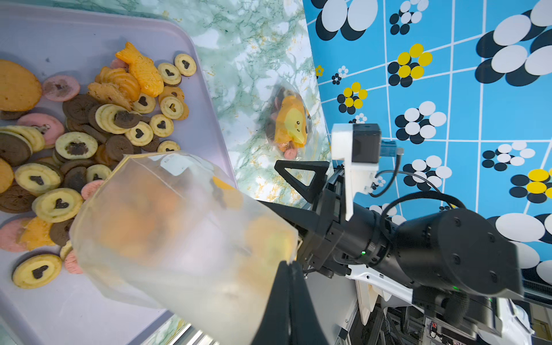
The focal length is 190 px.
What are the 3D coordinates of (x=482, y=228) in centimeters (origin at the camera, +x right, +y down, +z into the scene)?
(15.9, 5.0, 15.5)

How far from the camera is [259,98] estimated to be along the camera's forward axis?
42.4 cm

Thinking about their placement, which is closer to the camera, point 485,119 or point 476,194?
point 485,119

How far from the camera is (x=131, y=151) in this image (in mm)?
238

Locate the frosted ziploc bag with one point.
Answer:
(179, 226)

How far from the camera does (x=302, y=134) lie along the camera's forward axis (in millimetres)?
443

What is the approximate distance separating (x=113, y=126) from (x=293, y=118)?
0.310 m

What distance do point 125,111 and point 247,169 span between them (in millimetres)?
219

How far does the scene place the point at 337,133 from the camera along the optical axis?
7.30 inches

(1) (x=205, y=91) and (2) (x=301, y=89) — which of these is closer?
(1) (x=205, y=91)

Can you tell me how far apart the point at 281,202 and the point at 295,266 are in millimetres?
398

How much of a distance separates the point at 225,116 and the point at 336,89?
409 millimetres

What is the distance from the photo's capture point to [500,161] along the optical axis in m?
0.452

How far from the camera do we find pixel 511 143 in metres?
0.428

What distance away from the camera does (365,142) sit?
179mm

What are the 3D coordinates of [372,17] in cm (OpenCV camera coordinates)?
(22.5, -34.8, 49.7)

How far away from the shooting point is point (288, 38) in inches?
19.18

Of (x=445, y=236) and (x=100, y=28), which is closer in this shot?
(x=445, y=236)
